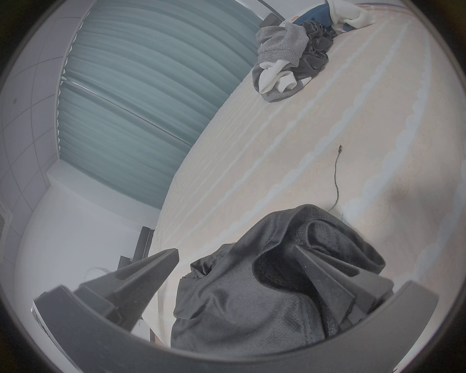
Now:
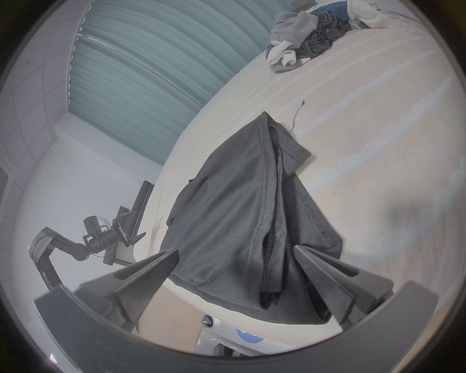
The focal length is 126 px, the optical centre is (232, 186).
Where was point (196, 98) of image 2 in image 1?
[184, 138]
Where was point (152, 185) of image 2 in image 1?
[152, 230]
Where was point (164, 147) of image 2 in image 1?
[159, 190]
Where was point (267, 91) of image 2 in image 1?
[270, 128]
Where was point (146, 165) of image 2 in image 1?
[143, 210]
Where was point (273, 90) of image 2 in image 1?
[277, 126]
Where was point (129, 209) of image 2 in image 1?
[131, 258]
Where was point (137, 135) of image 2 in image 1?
[130, 180]
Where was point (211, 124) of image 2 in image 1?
[204, 171]
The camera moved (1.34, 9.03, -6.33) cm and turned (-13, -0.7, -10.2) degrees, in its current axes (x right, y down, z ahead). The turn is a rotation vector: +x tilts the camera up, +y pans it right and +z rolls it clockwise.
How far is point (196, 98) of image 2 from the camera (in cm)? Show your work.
Match in image 1: (184, 138)
Lens distortion: too large to triangulate
Depth by eye ≈ 139.3 cm
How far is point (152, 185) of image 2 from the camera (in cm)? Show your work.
Match in image 1: (152, 230)
Lens distortion: too large to triangulate
Depth by eye ≈ 224.6 cm
